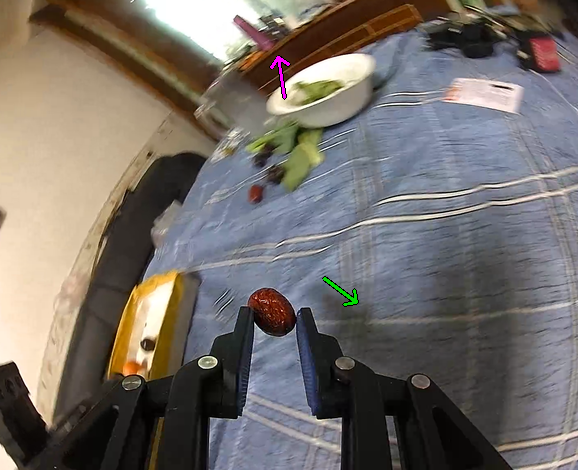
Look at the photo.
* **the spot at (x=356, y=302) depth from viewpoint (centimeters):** 16.0
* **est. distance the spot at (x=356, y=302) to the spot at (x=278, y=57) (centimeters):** 105.2
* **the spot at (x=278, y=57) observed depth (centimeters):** 85.5
